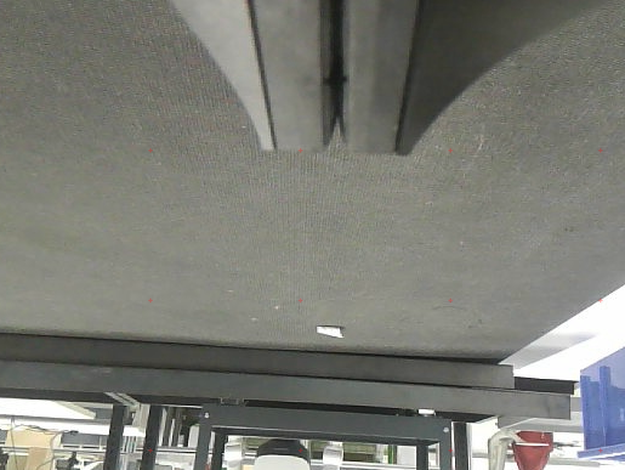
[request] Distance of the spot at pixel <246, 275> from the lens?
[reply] 0.649 m
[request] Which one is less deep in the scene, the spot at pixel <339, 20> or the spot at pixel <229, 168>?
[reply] the spot at pixel <339, 20>
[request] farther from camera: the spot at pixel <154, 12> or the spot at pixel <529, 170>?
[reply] the spot at pixel <529, 170>
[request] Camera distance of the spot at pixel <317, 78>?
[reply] 0.091 m
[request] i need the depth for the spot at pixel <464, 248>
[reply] 0.543 m
